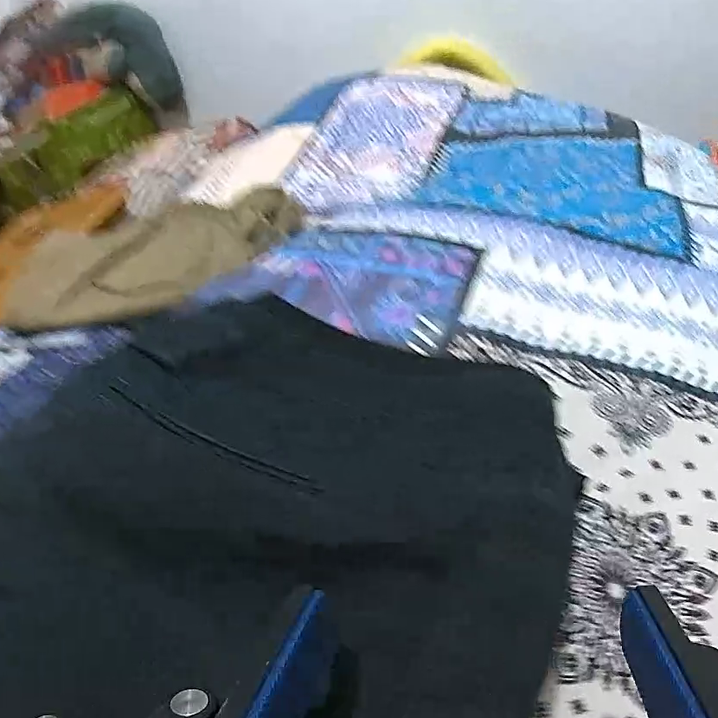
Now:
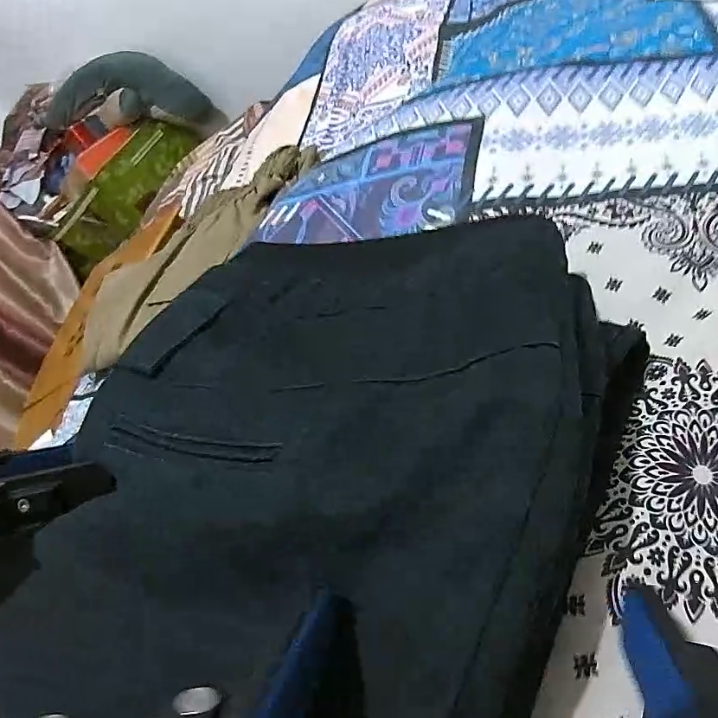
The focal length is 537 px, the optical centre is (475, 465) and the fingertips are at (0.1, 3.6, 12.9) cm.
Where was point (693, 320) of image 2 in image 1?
[618, 476]
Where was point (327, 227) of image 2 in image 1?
[321, 293]
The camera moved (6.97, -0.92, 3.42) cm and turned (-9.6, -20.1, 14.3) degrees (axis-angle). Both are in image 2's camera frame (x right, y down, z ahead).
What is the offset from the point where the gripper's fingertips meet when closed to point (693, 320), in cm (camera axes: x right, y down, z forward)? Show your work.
Same point in image 1: (618, 476)
Lens distortion: too large to triangulate
Estimated depth: about 18.3 cm
Right of the camera: about 8.1 cm
Down from the camera: about -5.4 cm
From the fingertips = (right, down, depth) - fingertips = (8.1, -5.4, 18.3) - (0.1, 3.6, 12.9) = (8.0, -9.0, 5.4) cm
Would closing now pinch that exact spot? no
